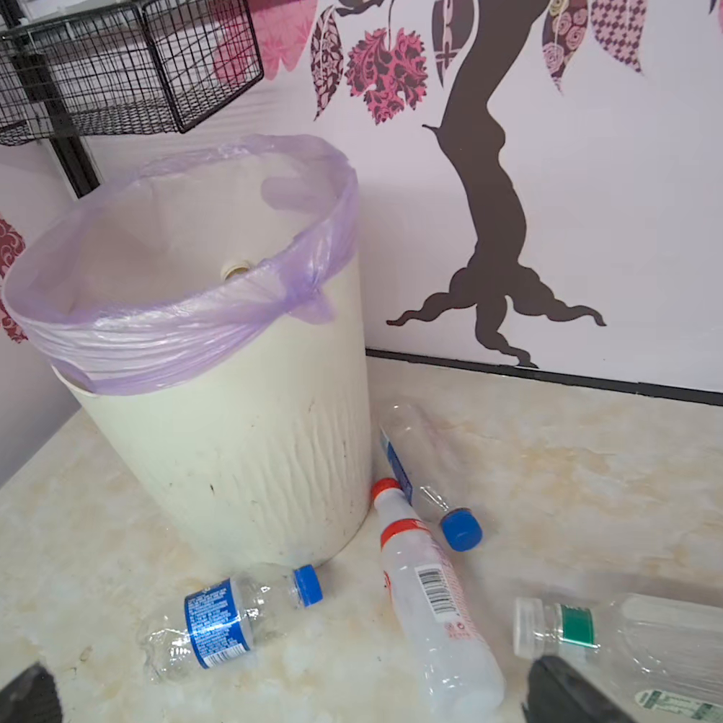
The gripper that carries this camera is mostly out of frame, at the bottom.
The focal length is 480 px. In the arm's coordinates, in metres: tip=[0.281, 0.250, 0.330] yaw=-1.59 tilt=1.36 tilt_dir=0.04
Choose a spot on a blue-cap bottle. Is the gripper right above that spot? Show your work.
Blue-cap bottle: pixel (424, 469)
Where the gripper would land: below the image
Gap right in the image ≈ 0.071 m
Gap up in the image ≈ 0.276 m
Image right, in the arm's axes = (cos(yaw), sin(yaw)) = (cos(-1.59), sin(-1.59)) = (-0.019, -1.000)
Image up, in the arm's axes = (-sin(yaw), cos(yaw)) = (1.000, -0.019)
Move = gap right × image right + gap up × image up = 0.071 × (-0.019, -1.000) + 0.276 × (1.000, -0.019) = (0.275, -0.076) m
Target = tip + move = (0.281, 0.250) + (0.275, -0.076) = (0.556, 0.174) m
Distance to move = √(0.275² + (-0.076)²) = 0.285 m
Lined up (within 0.02 m)? 0.285 ≥ 0.02, so no
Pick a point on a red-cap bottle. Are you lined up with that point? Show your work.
Red-cap bottle: pixel (434, 620)
Where the gripper would land: below the image
Gap right in the image ≈ 0.047 m
Gap up in the image ≈ 0.138 m
Image right, in the arm's axes = (cos(yaw), sin(yaw)) = (cos(-1.59), sin(-1.59)) = (-0.019, -1.000)
Image up, in the arm's axes = (-sin(yaw), cos(yaw)) = (1.000, -0.019)
Move = gap right × image right + gap up × image up = 0.047 × (-0.019, -1.000) + 0.138 × (1.000, -0.019) = (0.137, -0.050) m
Target = tip + move = (0.281, 0.250) + (0.137, -0.050) = (0.418, 0.200) m
Distance to move = √(0.137² + (-0.050)²) = 0.146 m
Lined up (within 0.02 m)? 0.146 ≥ 0.02, so no
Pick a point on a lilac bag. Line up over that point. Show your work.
Lilac bag: pixel (187, 336)
Where the gripper would land: below the image
Gap right in the image ≈ -0.063 m
Gap up in the image ≈ 0.189 m
Image right, in the arm's axes = (cos(yaw), sin(yaw)) = (cos(-1.59), sin(-1.59)) = (-0.019, -1.000)
Image up, in the arm's axes = (-sin(yaw), cos(yaw)) = (1.000, -0.019)
Move = gap right × image right + gap up × image up = -0.063 × (-0.019, -1.000) + 0.189 × (1.000, -0.019) = (0.190, 0.059) m
Target = tip + move = (0.281, 0.250) + (0.190, 0.059) = (0.471, 0.309) m
Distance to move = √(0.190² + 0.059²) = 0.199 m
Lined up before moving (within 0.02 m)? 0.199 ≥ 0.02, so no
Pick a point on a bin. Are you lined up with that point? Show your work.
Bin: pixel (240, 455)
Where the gripper would land: below the image
Gap right in the image ≈ -0.065 m
Gap up in the image ≈ 0.201 m
Image right, in the arm's axes = (cos(yaw), sin(yaw)) = (cos(-1.59), sin(-1.59)) = (-0.019, -1.000)
Image up, in the arm's axes = (-sin(yaw), cos(yaw)) = (1.000, -0.019)
Move = gap right × image right + gap up × image up = -0.065 × (-0.019, -1.000) + 0.201 × (1.000, -0.019) = (0.202, 0.061) m
Target = tip + move = (0.281, 0.250) + (0.202, 0.061) = (0.483, 0.311) m
Distance to move = √(0.202² + 0.061²) = 0.211 m
Lined up (within 0.02 m)? 0.211 ≥ 0.02, so no
